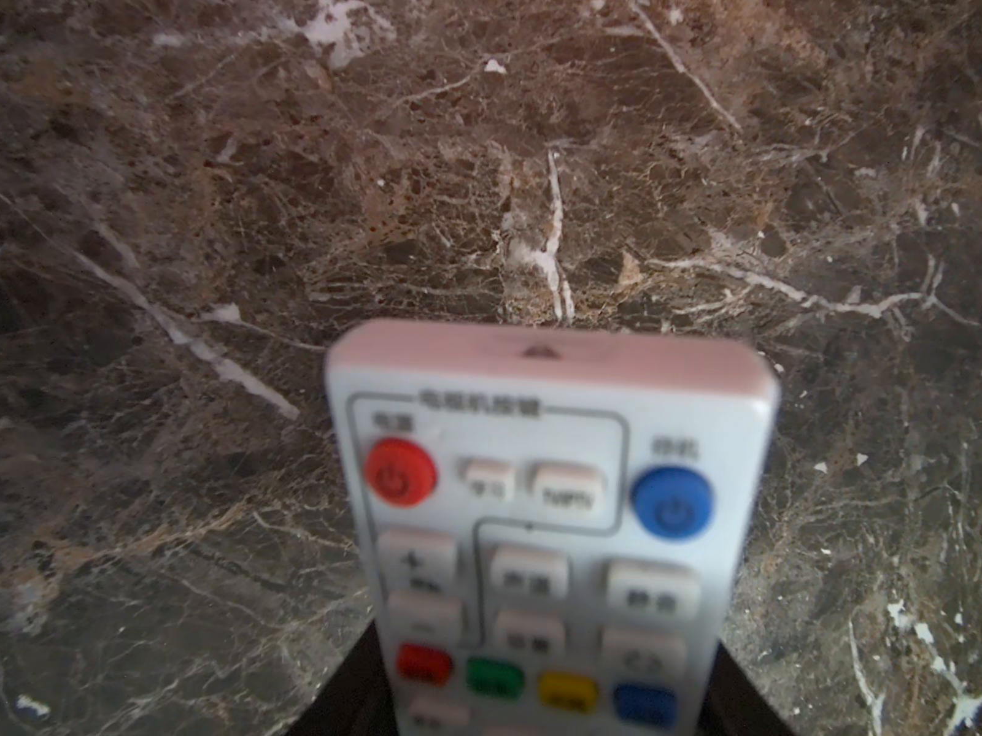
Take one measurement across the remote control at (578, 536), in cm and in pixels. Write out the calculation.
True span: about 4.7 cm
Opposite edges: (355, 525), (742, 545)
Span in the image = sqrt((742 - 355)^2 + (545 - 525)^2) = 388 px
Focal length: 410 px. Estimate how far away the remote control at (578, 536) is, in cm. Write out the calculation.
Depth = focal length * true span / span in the image = 410 * 4.7 / 388 = 5.0 cm
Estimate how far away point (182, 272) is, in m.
0.145
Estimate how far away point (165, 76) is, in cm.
14.7
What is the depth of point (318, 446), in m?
0.154
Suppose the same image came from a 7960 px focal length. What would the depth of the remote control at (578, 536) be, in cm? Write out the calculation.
Depth = focal length * true span / span in the image = 7960 * 4.7 / 388 = 96.4 cm
